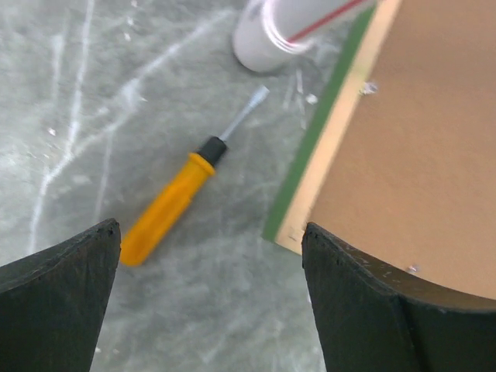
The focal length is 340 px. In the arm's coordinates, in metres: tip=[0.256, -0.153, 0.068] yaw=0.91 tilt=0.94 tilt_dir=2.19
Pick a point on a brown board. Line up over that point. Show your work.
Brown board: at (436, 197)
Spot straight below the gripper: (180, 215)
Error right in the image ≈ 0.201 m
Error up in the image ≈ 0.012 m
Image right, in the arm's axes = (cos(yaw), sin(yaw)) = (cos(0.91), sin(0.91)) = (0.614, 0.790)
Image up, in the arm's axes = (-sin(yaw), cos(yaw)) = (-0.790, 0.614)
Move = error right · image right + error up · image up = 0.201 · (0.614, 0.790) + 0.012 · (-0.790, 0.614) = (0.114, 0.166) m
Goal = tip + move = (0.256, -0.153) + (0.114, 0.166) = (0.370, 0.013) m
Distance to move = √(0.114² + 0.166²) = 0.201 m
Lined up before the move (within 0.02 m)? 0.201 ≥ 0.02, so no
